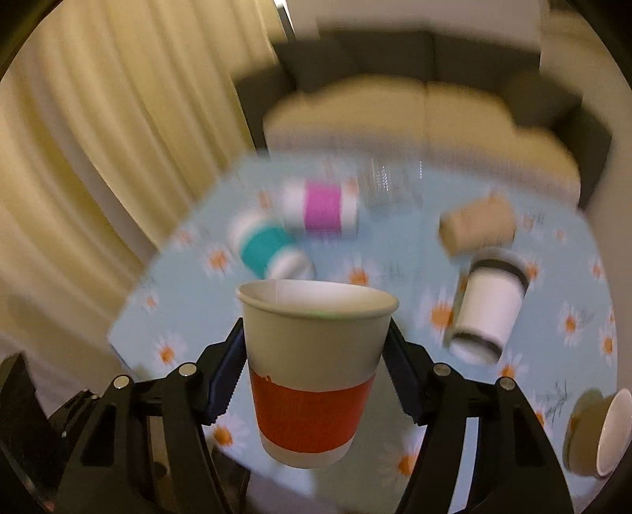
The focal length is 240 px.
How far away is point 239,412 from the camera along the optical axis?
0.21 metres

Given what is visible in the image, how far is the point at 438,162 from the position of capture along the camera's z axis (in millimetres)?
597

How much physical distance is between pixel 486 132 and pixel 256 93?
0.77 metres

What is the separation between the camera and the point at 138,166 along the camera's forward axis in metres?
0.63

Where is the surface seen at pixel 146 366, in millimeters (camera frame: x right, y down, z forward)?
(-227, 142, 250)

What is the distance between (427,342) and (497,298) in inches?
3.28

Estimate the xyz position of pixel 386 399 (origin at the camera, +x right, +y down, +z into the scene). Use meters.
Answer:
(0.068, 0.127, 0.192)

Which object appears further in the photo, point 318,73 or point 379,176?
point 318,73

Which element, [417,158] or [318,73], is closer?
[417,158]

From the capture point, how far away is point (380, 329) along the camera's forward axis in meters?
0.08

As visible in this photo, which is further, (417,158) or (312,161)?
(417,158)

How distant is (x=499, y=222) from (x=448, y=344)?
5.92 inches

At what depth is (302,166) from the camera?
17.66 inches

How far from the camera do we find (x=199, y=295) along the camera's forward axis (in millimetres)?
306

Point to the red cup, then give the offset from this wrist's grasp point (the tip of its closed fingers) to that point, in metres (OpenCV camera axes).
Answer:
(312, 372), offset (-0.001, 0.001, -0.052)

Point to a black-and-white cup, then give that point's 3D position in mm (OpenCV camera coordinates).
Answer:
(490, 301), at (156, 34, 169)

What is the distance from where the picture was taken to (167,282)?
0.33 m

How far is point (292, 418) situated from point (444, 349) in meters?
0.19

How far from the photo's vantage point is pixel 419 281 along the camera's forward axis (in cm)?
25.9
